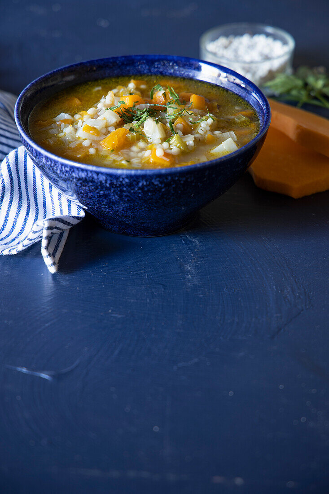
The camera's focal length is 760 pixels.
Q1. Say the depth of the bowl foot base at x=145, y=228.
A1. Approximately 53.3 cm

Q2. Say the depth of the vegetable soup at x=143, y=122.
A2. Approximately 52.8 cm

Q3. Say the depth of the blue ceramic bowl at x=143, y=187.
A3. Approximately 47.5 cm

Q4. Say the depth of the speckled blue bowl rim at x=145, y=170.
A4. Approximately 46.6 cm

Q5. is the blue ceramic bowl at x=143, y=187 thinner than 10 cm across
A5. No

